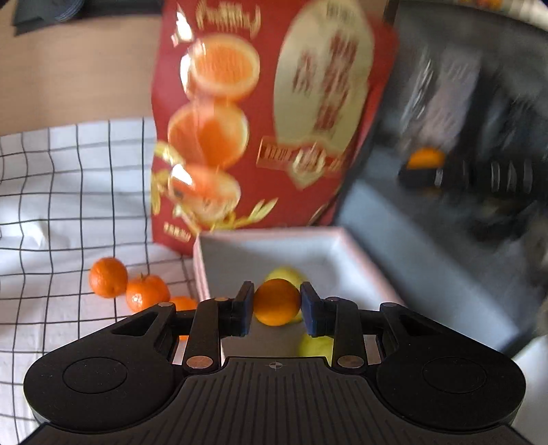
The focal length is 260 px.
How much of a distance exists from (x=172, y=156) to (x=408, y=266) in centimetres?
31.5

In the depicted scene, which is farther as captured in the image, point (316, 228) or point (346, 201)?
point (346, 201)

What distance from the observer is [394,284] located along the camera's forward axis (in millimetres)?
317

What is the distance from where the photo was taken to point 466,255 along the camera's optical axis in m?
0.246

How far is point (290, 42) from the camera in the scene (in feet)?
0.684

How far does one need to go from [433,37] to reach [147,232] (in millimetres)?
459

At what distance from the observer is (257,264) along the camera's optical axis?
32.9 centimetres

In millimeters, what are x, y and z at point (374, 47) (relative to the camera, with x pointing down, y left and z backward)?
(-211, -119, -232)

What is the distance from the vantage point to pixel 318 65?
0.741ft

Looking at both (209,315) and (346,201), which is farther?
(346,201)

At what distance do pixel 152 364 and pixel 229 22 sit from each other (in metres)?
0.271

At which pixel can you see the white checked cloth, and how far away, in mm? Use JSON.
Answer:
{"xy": [69, 192], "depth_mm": 260}

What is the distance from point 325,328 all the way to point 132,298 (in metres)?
0.207

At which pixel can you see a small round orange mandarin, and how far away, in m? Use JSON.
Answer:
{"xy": [276, 302], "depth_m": 0.130}

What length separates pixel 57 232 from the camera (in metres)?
0.236

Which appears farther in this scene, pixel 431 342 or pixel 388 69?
pixel 388 69

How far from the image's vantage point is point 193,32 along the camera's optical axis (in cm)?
18.7

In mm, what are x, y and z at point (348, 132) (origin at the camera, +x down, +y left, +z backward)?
(-110, -86, -279)

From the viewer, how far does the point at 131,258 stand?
0.996 feet
